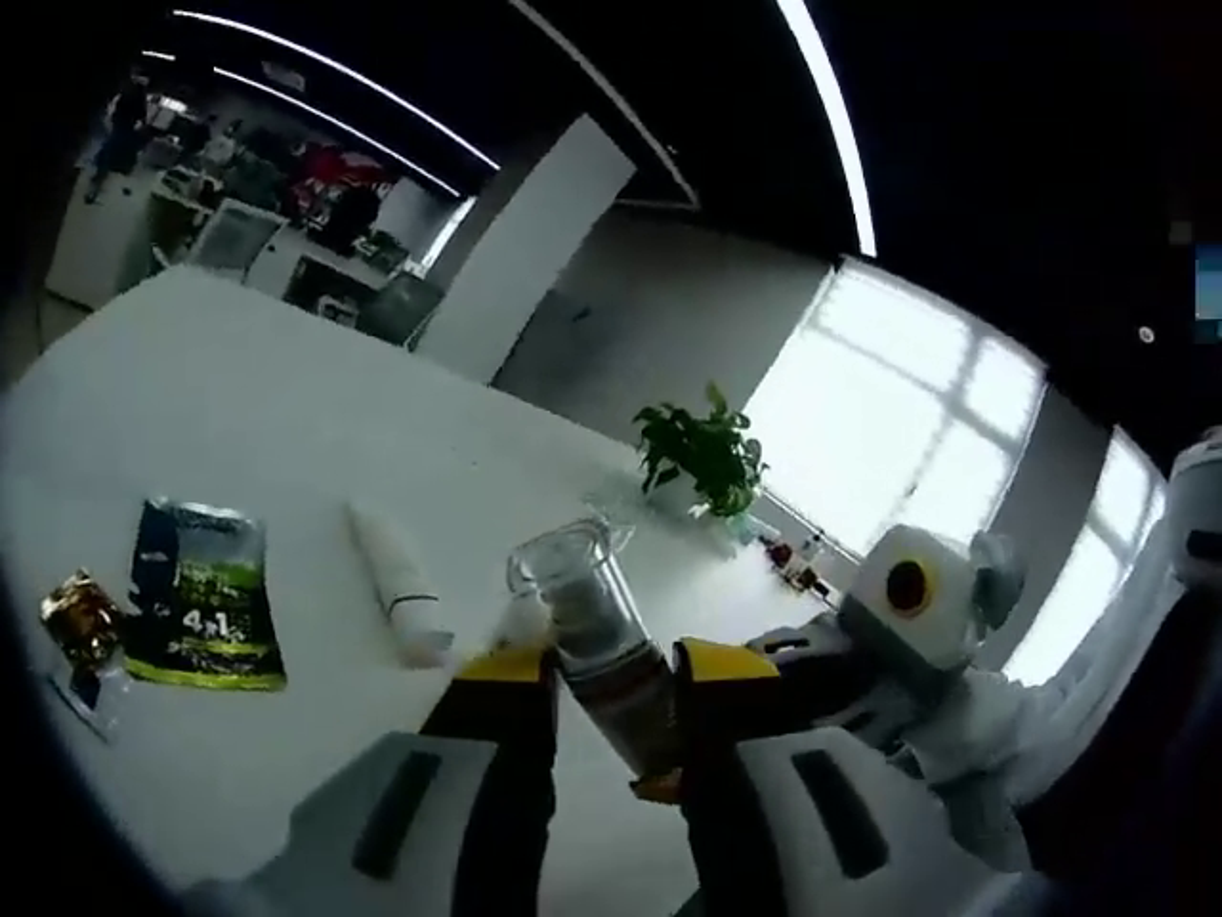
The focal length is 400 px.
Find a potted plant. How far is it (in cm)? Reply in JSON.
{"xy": [707, 449], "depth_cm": 101.0}
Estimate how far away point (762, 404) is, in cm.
253.5
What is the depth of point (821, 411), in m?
2.309
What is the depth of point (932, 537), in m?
0.136
